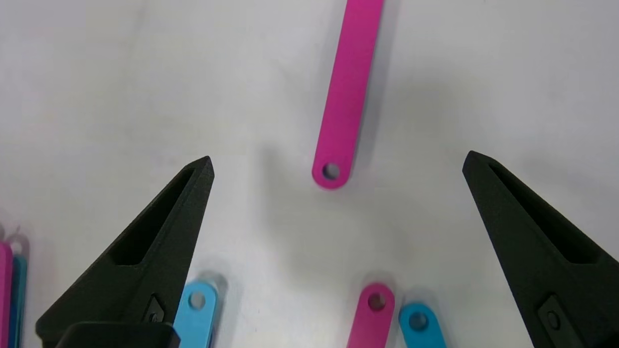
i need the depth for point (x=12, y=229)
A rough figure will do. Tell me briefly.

Its depth is about 8 inches.

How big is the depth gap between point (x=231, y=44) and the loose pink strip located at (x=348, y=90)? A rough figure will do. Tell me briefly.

Point (x=231, y=44) is farther by 1 inch.

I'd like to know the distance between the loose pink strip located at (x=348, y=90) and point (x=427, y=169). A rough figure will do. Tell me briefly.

roughly 2 inches

